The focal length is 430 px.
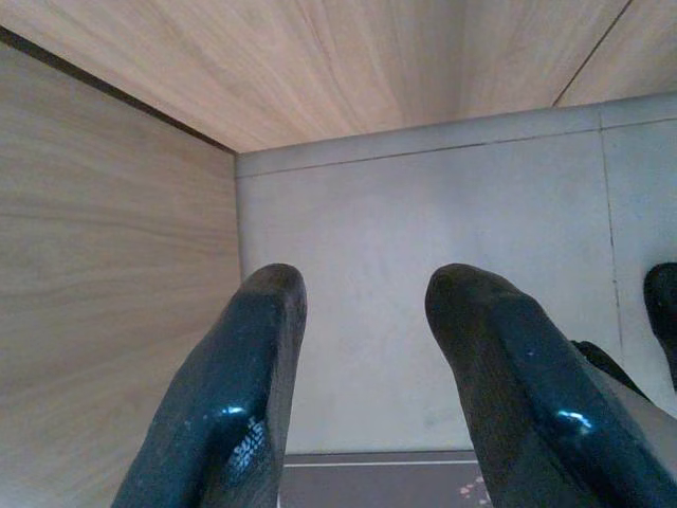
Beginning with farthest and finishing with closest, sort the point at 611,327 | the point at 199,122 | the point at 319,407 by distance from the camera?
the point at 319,407
the point at 611,327
the point at 199,122

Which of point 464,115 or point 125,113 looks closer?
point 125,113

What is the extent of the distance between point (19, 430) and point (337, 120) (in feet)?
1.589

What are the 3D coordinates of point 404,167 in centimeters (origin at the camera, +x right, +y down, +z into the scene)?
(9.7, -13.3, 68.4)

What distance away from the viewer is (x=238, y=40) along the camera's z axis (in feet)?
1.212

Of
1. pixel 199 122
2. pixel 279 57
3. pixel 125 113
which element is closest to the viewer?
pixel 279 57

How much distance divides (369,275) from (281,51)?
39.1 cm

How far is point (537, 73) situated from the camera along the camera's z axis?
0.488m

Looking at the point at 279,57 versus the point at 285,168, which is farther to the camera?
the point at 285,168

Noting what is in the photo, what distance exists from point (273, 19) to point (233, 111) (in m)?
0.209

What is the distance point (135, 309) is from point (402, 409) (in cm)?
43.8

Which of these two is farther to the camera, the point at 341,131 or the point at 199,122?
the point at 341,131

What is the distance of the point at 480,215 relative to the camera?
66.2 centimetres

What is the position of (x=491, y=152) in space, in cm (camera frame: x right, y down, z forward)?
(22.6, -15.1, 65.7)

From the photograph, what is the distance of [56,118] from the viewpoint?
0.385 meters

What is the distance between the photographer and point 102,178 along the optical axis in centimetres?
43.4

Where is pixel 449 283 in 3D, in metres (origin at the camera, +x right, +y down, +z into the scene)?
(0.023, 0.007, 0.093)

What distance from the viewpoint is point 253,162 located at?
743 mm

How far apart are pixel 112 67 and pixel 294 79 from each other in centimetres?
17.4

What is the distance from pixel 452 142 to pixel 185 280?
0.442 m

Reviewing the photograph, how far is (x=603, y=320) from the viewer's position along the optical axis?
631 millimetres

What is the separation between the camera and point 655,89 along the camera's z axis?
0.563m

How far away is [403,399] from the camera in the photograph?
696mm
